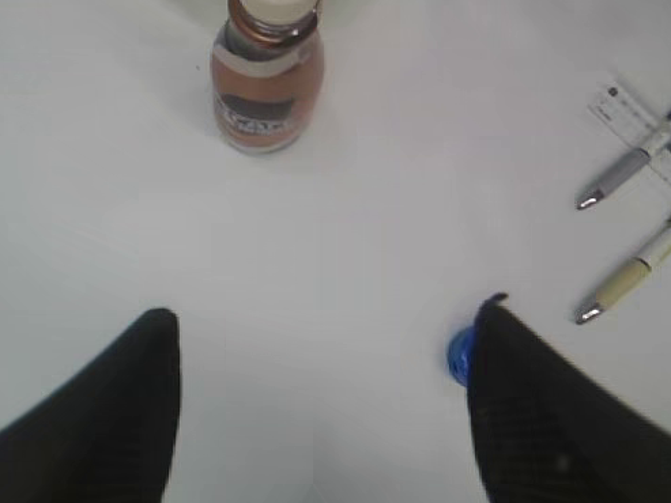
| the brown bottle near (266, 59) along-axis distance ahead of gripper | 18.1 cm |
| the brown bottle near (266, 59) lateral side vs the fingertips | left |
